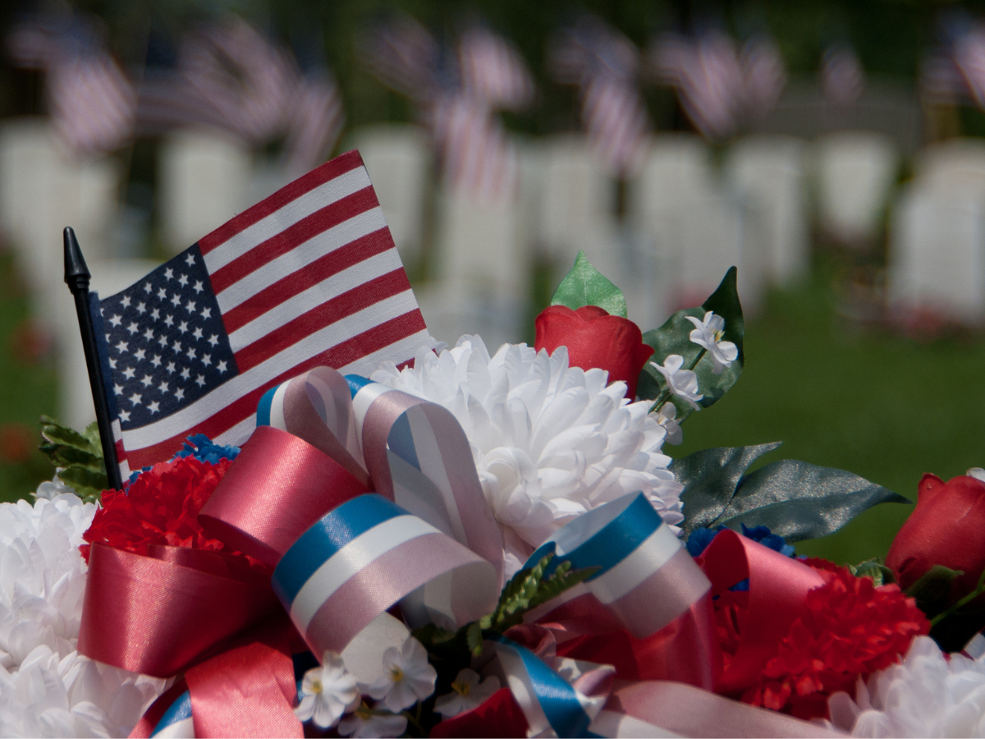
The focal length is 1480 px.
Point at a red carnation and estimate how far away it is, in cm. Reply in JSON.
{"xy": [837, 642], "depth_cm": 67.3}
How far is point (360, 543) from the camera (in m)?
0.65
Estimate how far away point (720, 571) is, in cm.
72.4
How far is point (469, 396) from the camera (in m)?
0.71
